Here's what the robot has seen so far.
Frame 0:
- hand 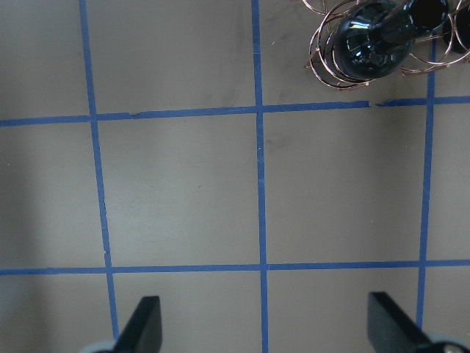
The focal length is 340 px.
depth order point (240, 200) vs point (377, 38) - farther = point (240, 200)
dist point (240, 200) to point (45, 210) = 0.31 meters
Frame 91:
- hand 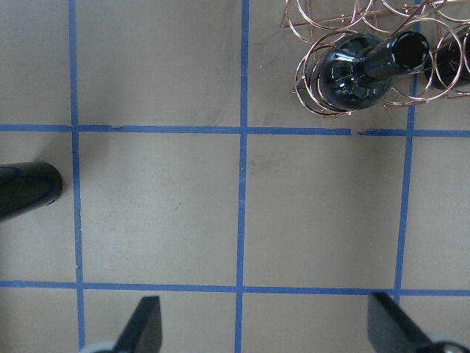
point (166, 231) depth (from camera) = 0.51 meters
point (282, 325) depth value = 0.52 meters
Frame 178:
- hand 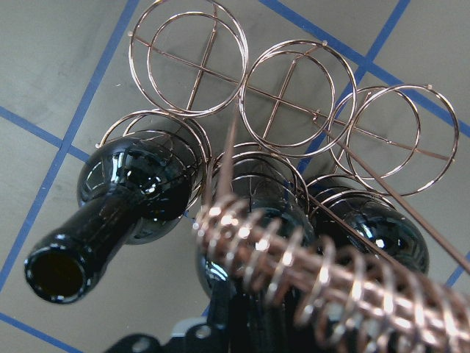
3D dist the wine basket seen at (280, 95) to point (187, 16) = 0.12 meters
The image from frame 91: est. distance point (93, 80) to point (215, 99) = 0.18 meters
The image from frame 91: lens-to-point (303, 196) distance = 0.50 meters
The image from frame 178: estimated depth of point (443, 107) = 0.37 meters
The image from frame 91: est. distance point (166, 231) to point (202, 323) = 0.15 meters
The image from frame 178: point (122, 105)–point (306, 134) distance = 0.20 meters
